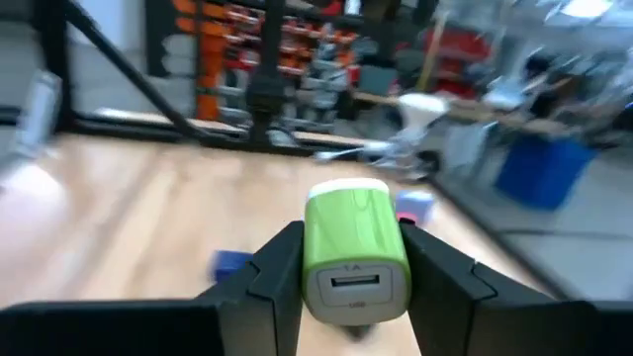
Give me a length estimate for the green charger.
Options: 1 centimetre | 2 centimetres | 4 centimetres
4 centimetres

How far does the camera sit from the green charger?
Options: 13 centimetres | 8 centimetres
8 centimetres

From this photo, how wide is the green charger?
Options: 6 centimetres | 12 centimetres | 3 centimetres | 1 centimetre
3 centimetres

